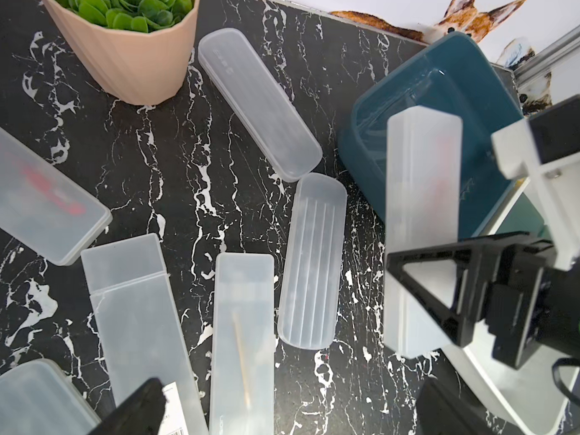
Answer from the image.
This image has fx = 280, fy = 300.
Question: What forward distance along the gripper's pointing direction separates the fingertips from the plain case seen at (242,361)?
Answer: 15 cm ahead.

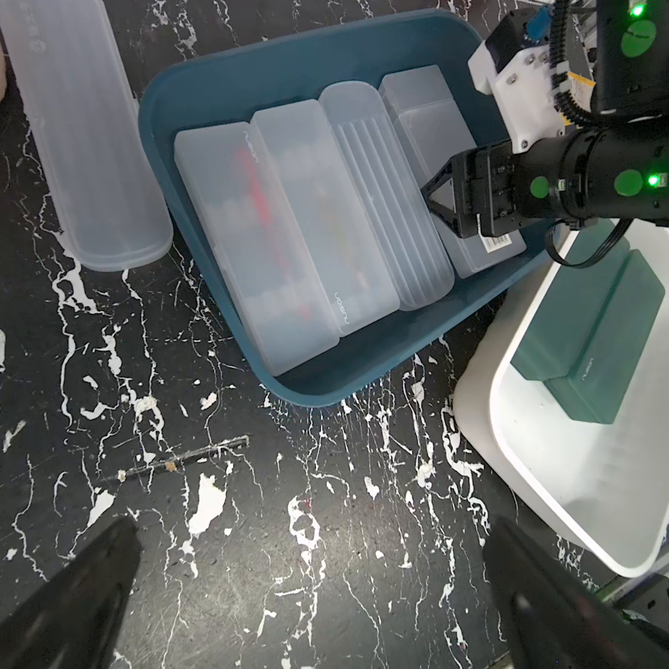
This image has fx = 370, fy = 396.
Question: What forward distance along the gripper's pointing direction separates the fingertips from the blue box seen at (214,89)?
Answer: 27 cm ahead.

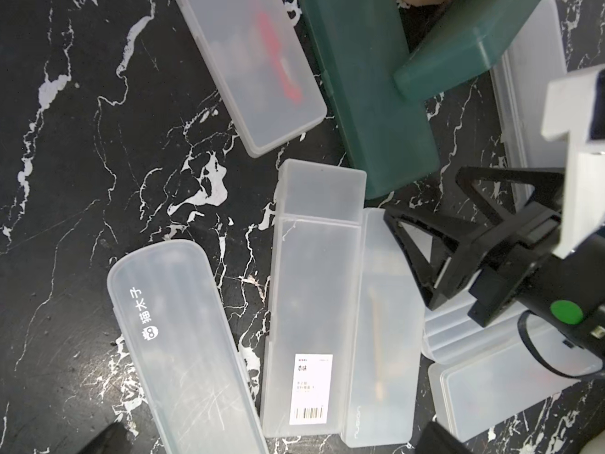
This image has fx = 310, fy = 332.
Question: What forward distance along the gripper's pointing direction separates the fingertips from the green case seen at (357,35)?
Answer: 23 cm ahead.

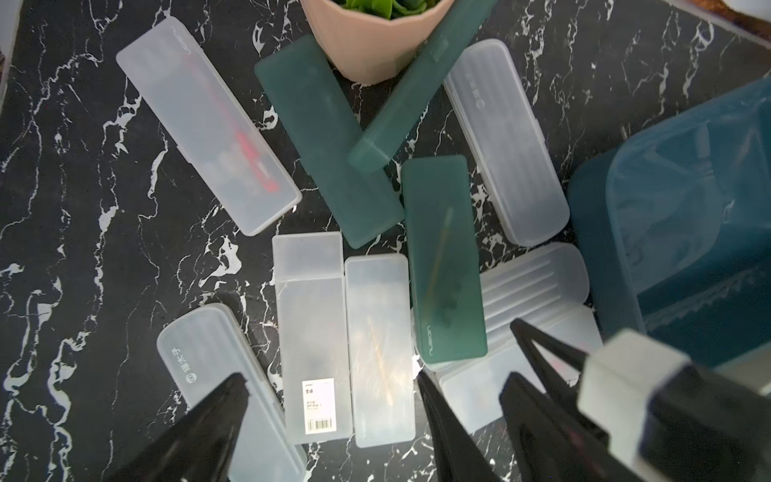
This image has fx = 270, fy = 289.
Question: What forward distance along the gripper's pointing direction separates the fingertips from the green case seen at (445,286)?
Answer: 14 cm ahead.

